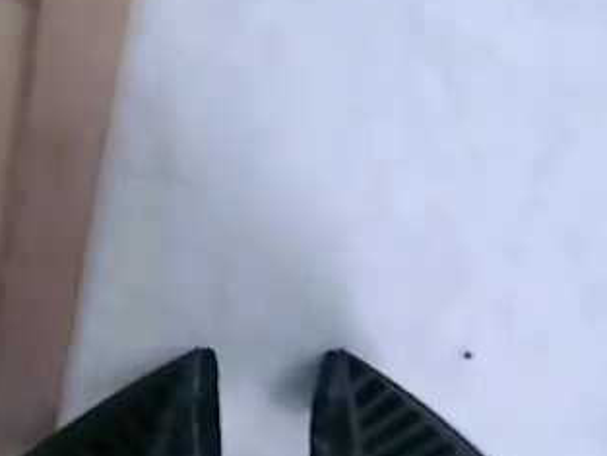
Input: Which one is closer up, the surface at (536, 206) or the surface at (78, 435)?
Output: It's the surface at (78, 435).
Input: What distance separates the surface at (282, 381) from the camera?
Output: Looks like 14.1 centimeters.
Input: Is distance camera to the surface at (198, 28) smaller than 30 centimeters? (Y/N)
Output: Y
Input: Could you tell me how far apart the surface at (536, 206) and the surface at (198, 28) really are?
Output: I'd say 5.6 centimeters.
Input: From the camera, how far is the surface at (332, 455)?
Output: About 12.0 centimeters.
